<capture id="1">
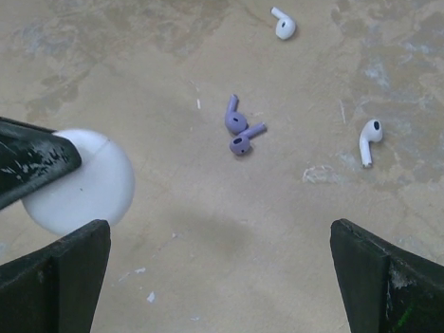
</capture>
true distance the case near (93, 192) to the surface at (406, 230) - 8 in.
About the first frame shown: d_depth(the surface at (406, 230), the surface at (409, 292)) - 6 in.
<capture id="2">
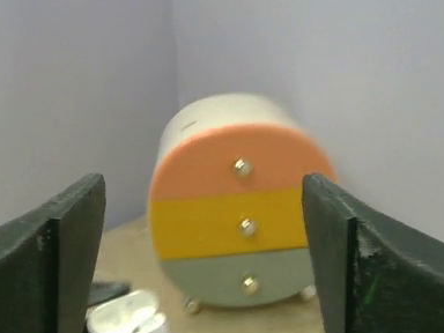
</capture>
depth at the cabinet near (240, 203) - 21 in.
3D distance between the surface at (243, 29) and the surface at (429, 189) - 14 in.
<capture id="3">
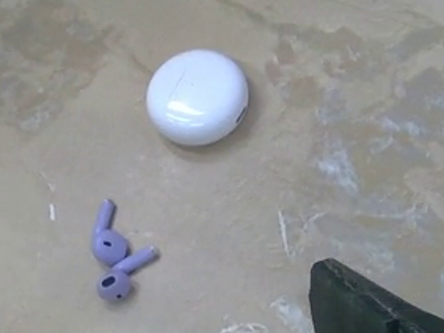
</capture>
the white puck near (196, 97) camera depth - 12 in.
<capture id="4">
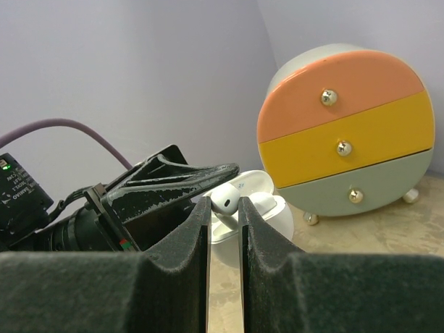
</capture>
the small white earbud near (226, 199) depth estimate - 6 in.
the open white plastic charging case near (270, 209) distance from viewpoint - 6 in.
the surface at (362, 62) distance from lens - 13 in.
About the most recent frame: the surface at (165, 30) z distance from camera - 25 in.
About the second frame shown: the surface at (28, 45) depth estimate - 27 in.
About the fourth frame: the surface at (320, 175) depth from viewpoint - 16 in.
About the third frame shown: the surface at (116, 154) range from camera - 12 in.
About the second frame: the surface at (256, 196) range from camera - 21 in.
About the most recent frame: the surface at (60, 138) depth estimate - 23 in.
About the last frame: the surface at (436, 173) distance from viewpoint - 19 in.
